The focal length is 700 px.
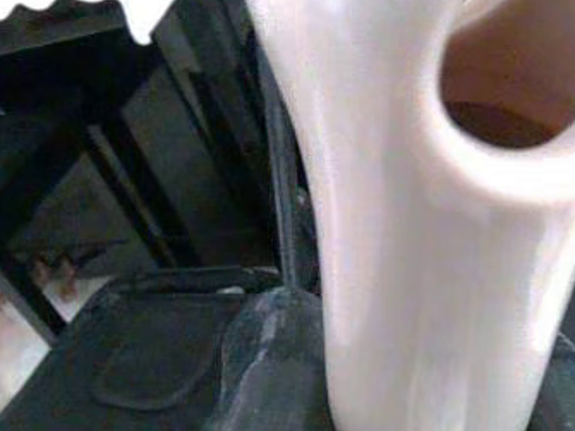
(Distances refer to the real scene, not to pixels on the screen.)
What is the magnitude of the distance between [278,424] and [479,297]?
0.076ft

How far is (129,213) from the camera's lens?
1251mm

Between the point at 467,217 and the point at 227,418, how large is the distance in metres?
0.032

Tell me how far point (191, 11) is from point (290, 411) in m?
0.732

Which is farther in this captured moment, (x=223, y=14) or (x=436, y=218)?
(x=223, y=14)

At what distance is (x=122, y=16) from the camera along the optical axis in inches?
27.44

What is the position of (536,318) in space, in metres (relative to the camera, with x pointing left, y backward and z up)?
(-0.021, -0.056, -0.009)

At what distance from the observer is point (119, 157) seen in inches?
47.32

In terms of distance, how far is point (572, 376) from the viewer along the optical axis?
0.067 meters

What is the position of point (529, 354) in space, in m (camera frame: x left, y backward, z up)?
(-0.021, -0.058, -0.012)

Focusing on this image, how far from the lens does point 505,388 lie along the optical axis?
5.9 cm

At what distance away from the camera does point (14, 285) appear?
3.292ft

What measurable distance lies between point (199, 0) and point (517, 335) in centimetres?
75.7

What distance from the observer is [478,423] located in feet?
0.200

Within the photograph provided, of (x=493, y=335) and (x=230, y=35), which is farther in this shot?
(x=230, y=35)

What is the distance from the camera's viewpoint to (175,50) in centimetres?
77.4
